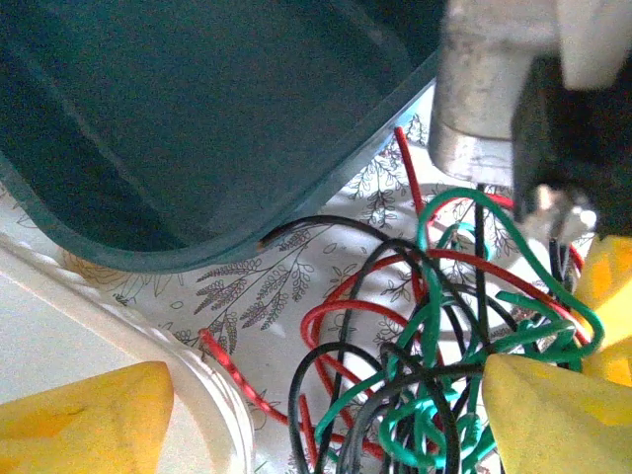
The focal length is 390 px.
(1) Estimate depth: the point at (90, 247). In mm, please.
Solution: The depth is 109 mm.
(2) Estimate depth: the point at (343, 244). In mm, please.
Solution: The depth is 166 mm.
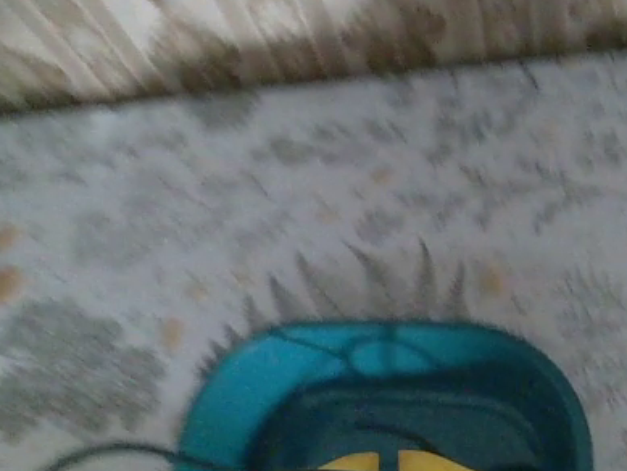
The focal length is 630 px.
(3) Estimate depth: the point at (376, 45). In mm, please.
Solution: The depth is 410 mm.
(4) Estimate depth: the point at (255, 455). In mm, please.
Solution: The depth is 303 mm.
